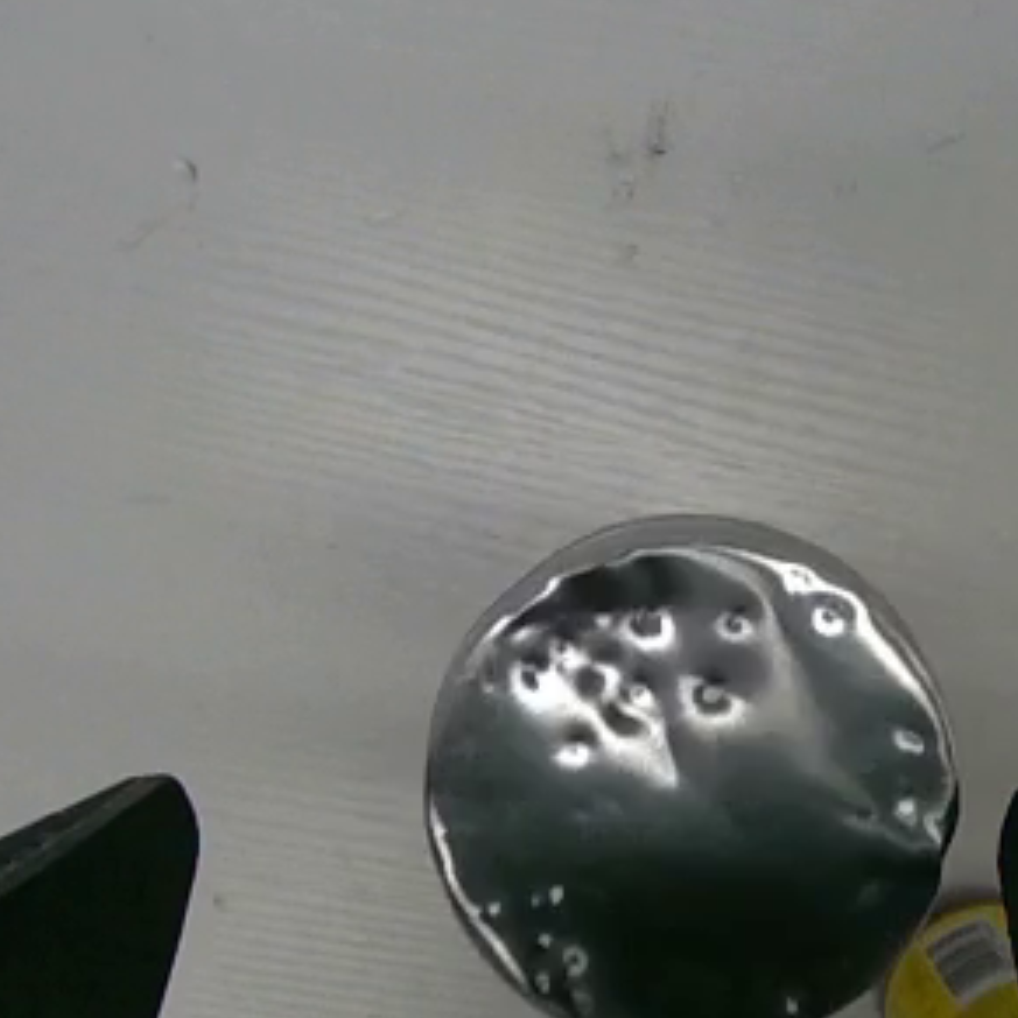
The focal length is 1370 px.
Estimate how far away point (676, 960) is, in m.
0.14
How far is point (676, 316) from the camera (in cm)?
28.2
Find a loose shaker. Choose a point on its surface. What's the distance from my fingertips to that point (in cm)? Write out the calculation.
Where the fingertips would meet: pixel (593, 812), depth ~ 14.9 cm
Loose shaker: pixel (694, 781), depth ~ 13.9 cm
Ahead = object depth - fingertip depth = 13.9 - 14.9 = -1.0 cm
Right of the fingertips ~ 1.1 cm
Down from the fingertips ~ -0.4 cm
Total distance = sqrt(ahead**2 + right**2 + down**2) = sqrt((-1.0)**2 + 1.1**2 + (-0.4)**2) = 1.5 cm
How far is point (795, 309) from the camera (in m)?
0.28
